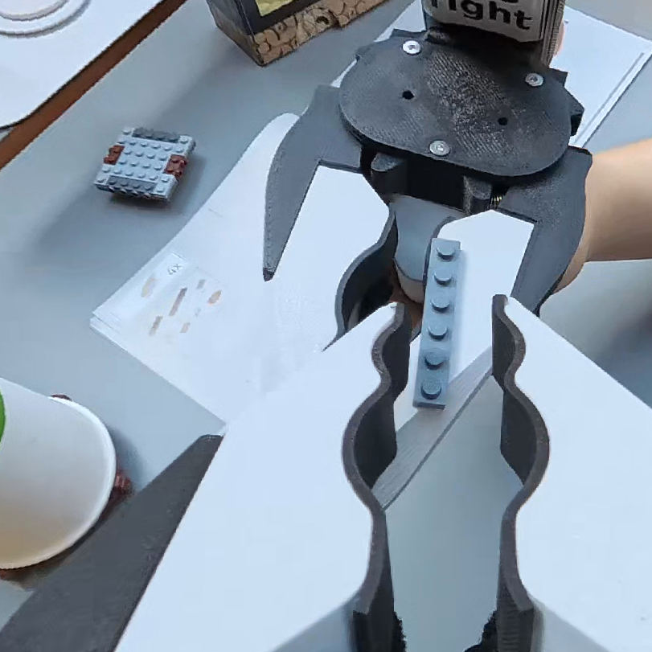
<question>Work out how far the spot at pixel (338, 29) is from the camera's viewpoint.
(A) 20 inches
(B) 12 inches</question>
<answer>A</answer>
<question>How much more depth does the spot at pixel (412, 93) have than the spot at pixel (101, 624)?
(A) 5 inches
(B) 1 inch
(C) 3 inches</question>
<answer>A</answer>
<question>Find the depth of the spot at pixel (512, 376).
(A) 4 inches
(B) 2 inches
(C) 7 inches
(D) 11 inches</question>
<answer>A</answer>
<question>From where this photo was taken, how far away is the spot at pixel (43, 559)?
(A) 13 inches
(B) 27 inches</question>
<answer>A</answer>
